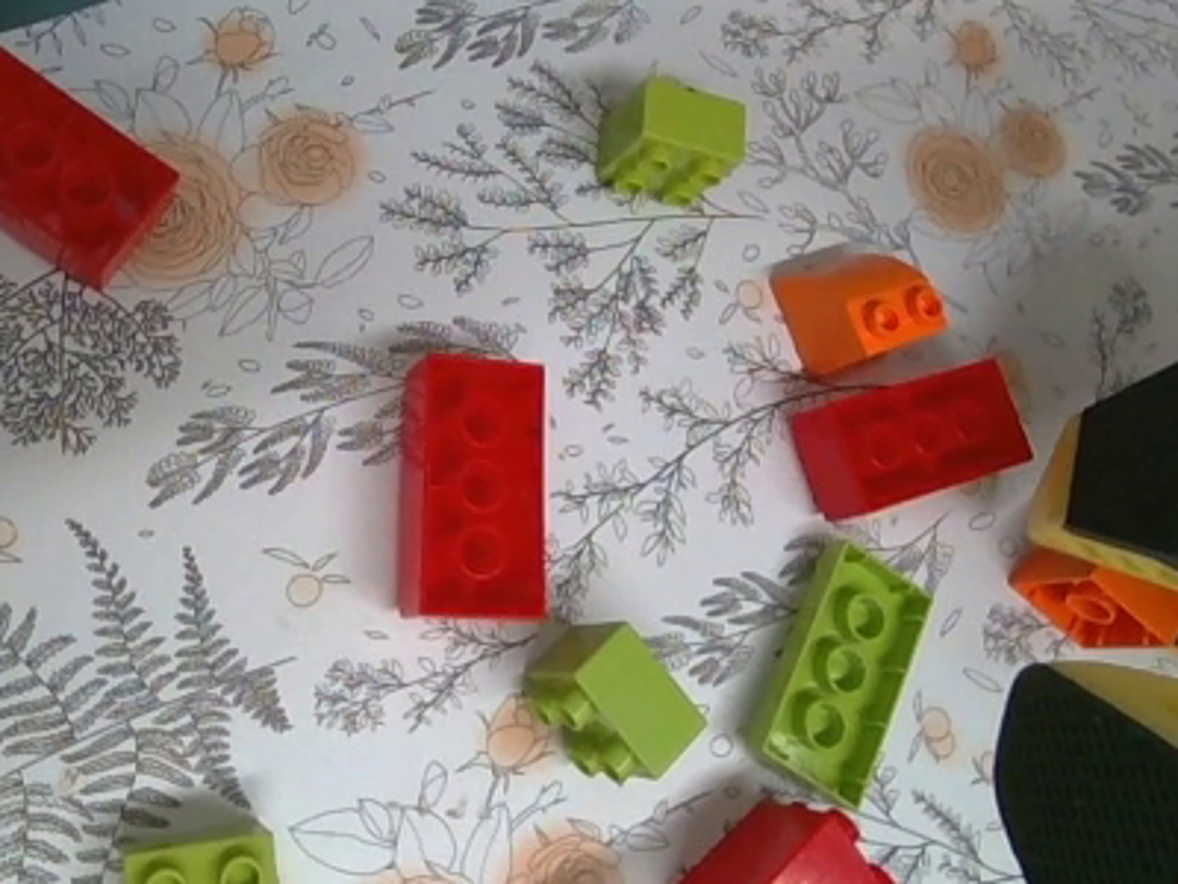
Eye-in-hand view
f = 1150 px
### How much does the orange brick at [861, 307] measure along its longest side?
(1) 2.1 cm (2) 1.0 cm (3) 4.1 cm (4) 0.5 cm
3

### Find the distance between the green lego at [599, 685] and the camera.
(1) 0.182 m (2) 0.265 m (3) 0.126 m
2

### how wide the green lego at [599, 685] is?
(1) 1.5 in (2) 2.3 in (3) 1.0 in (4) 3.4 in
1

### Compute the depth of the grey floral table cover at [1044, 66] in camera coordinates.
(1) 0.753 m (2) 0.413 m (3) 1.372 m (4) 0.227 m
2

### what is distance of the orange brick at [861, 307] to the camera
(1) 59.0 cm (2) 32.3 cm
2

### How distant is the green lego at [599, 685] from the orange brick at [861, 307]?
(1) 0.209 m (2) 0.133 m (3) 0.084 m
2

